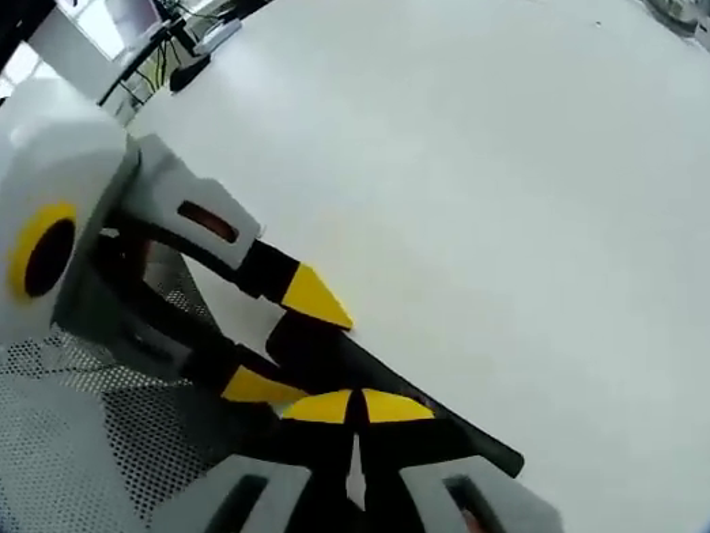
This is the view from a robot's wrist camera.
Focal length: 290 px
What is the distance between the camera and the remote located at x=501, y=454? No need to be exact.
Answer: roughly 11 cm
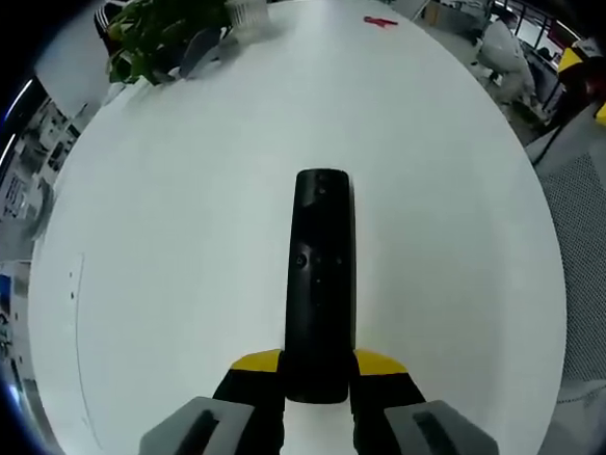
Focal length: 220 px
What is the distance between the camera and the surface at x=292, y=266? No need to be exact.
Answer: roughly 13 cm
